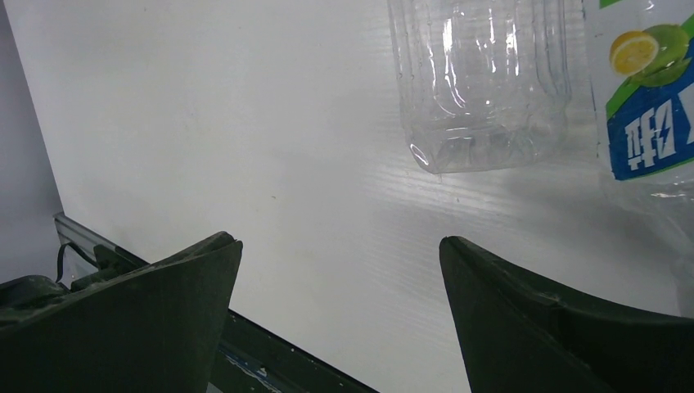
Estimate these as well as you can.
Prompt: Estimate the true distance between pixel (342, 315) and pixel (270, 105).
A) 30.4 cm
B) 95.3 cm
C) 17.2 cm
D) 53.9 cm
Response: C

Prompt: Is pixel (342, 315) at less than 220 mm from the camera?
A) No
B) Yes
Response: A

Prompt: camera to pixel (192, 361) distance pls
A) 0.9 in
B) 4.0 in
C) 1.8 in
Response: B

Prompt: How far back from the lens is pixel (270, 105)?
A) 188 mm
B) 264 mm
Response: B

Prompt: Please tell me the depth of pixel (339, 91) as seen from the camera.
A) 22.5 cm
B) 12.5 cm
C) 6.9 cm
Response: A

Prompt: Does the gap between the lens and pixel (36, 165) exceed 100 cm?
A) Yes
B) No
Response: B

